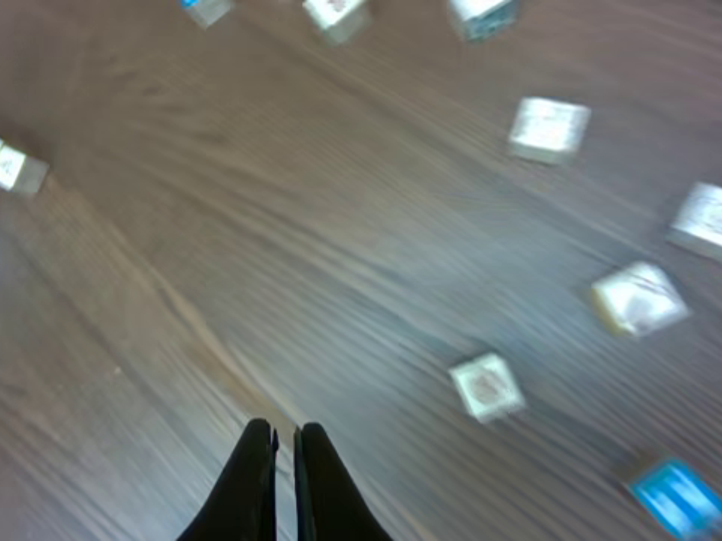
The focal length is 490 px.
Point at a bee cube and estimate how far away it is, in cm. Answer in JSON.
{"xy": [721, 227], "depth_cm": 25.7}
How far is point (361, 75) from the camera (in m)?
0.36
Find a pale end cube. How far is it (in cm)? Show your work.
Location: (485, 380)
Edge pixels: (474, 360), (501, 416)
Size in pixels = √((501 - 474)² + (416 - 360)²) = 62 px
Real size ≈ 3.4 cm
Distance = focal length × real size / size in pixels = 490 × 3.4 / 62 = 26.9 cm
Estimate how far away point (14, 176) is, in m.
0.42
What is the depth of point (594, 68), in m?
0.31
